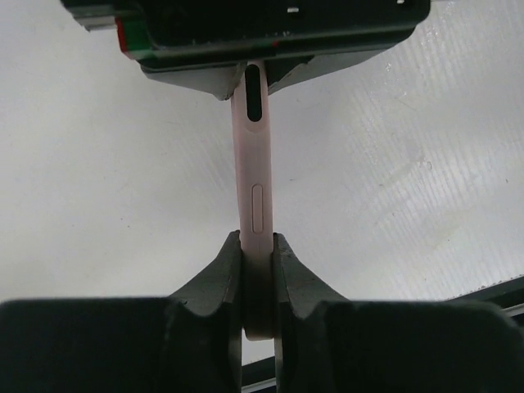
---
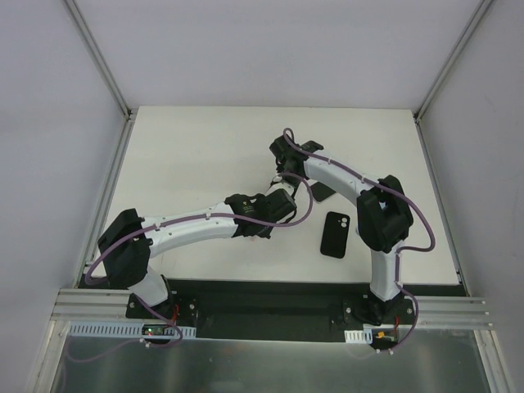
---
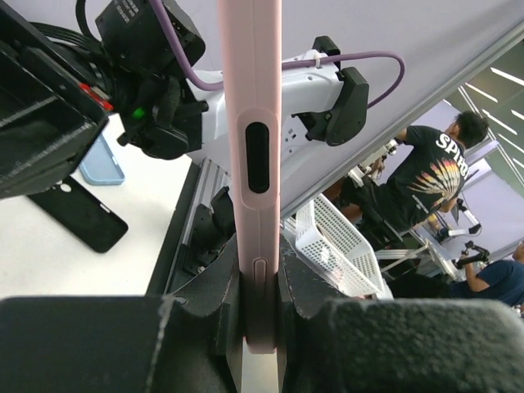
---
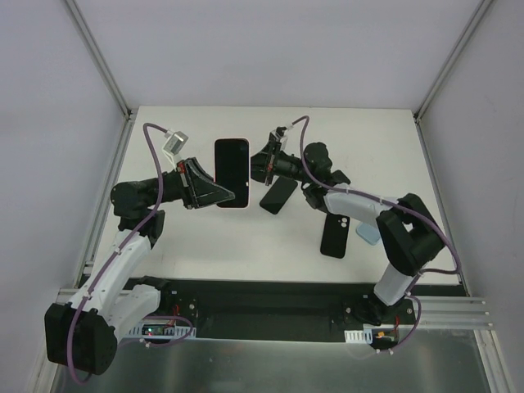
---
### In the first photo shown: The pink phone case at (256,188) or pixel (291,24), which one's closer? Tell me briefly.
That would be pixel (291,24).

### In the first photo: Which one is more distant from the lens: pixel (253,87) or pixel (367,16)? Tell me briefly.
The more distant is pixel (253,87).

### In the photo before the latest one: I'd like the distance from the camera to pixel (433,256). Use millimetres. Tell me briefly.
2845 mm or so.

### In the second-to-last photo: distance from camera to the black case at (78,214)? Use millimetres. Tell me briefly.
Approximately 492 mm.

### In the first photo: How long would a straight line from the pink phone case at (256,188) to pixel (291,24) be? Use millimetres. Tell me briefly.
Approximately 63 mm.

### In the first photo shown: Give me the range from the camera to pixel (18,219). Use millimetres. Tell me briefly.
Depth: 280 mm.

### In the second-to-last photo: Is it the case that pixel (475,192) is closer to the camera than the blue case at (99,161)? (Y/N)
N

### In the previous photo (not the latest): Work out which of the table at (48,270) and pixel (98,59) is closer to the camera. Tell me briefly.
Closer: pixel (98,59)

